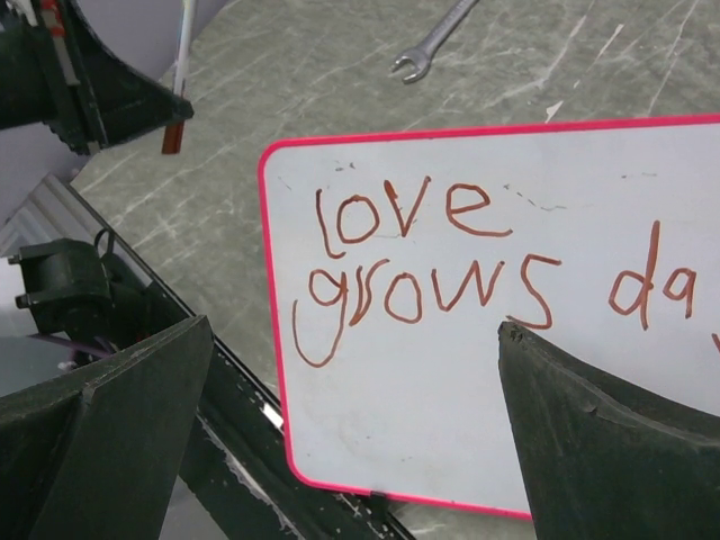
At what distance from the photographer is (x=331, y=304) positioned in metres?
0.39

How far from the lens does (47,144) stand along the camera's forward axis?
2.271 ft

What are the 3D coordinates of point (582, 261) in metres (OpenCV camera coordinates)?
(0.148, -0.006, 0.322)

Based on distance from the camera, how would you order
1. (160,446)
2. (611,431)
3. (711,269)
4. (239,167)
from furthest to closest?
1. (239,167)
2. (711,269)
3. (160,446)
4. (611,431)

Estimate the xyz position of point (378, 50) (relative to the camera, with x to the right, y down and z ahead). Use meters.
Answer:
(0.023, -0.274, 0.605)

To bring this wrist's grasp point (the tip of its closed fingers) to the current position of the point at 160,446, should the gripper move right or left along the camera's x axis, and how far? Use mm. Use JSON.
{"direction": "left", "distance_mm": 45}

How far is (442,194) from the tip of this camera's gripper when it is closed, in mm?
211

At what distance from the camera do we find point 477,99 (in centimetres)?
54.1

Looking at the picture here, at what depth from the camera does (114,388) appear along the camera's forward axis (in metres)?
0.10

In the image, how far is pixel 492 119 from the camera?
528 millimetres

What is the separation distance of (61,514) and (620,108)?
554 mm

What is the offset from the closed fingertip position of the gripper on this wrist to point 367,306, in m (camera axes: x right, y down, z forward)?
(0.008, 0.010, 0.227)

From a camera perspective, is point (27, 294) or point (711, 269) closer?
point (711, 269)

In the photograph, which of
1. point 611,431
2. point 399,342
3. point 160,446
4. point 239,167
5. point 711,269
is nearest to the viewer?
point 611,431

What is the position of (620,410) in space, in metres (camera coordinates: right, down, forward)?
(0.044, 0.023, 0.080)

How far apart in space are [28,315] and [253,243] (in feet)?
0.75

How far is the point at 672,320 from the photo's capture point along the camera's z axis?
313 millimetres

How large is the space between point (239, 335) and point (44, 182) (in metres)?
0.42

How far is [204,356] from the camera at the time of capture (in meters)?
0.15

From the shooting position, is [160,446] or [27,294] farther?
[27,294]

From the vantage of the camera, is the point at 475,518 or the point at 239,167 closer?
the point at 475,518

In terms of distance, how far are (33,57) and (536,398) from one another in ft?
1.12

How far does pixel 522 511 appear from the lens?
38.0 cm

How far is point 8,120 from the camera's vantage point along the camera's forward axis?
30.7 centimetres

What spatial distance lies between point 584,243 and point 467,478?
8.11 inches

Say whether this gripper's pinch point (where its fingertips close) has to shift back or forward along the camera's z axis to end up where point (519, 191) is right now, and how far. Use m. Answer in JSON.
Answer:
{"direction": "forward", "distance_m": 0.174}

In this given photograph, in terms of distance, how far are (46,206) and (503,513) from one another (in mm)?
700
